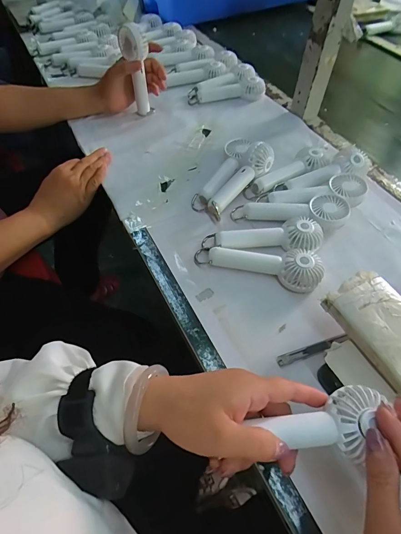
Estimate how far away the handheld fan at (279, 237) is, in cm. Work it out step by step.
Opposite edges: (204, 238), (322, 242)
Real size ≈ 16.4 cm
Size in the image = √((322 - 204)² + (242 - 238)²) = 118 px
Focal length ≈ 340 px
Distance from the camera = focal length · real size / size in the image = 340 · 16.4 / 118 = 47.3 cm
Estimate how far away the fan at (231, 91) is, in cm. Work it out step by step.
Opposite edges: (187, 100), (265, 87)
Real size ≈ 16.6 cm
Size in the image = √((265 - 187)² + (100 - 87)²) = 79 px
Distance from the camera = focal length · real size / size in the image = 340 · 16.6 / 79 = 71.4 cm
